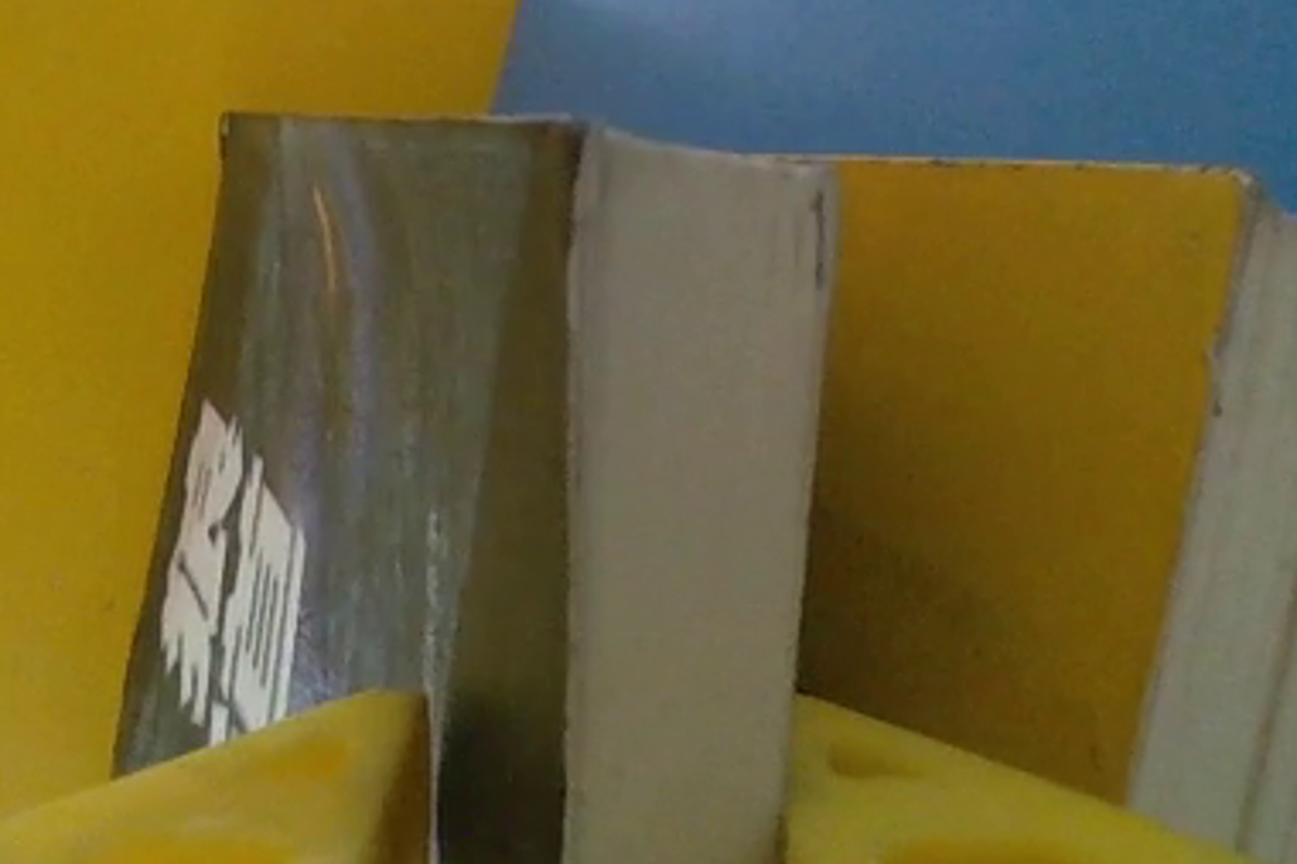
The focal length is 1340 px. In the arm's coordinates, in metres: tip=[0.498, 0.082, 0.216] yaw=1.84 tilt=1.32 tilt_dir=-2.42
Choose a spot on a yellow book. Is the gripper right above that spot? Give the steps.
Yellow book: at (1015, 435)
Spot straight below the gripper: (1110, 830)
Offset right in the image ~ 0.024 m (as if seen from straight overhead; perspective puts the point's pixel left of the landing spot)
Offset up in the image ~ 0.019 m
Image right, in the arm's axes = (cos(yaw), sin(yaw)) = (cos(1.84), sin(1.84)) = (-0.266, 0.964)
Image up, in the arm's axes = (-sin(yaw), cos(yaw)) = (-0.964, -0.266)
Move = offset right * image right + offset up * image up = 0.024 * (-0.266, 0.964) + 0.019 * (-0.964, -0.266) = (-0.025, 0.018) m
New position = tip + move = (0.498, 0.082) + (-0.025, 0.018) = (0.473, 0.100) m
Length of the move = sqrt((-0.025)**2 + 0.018**2) = 0.031 m
Lined up (within 0.02 m)? 0.031 >= 0.02, so no
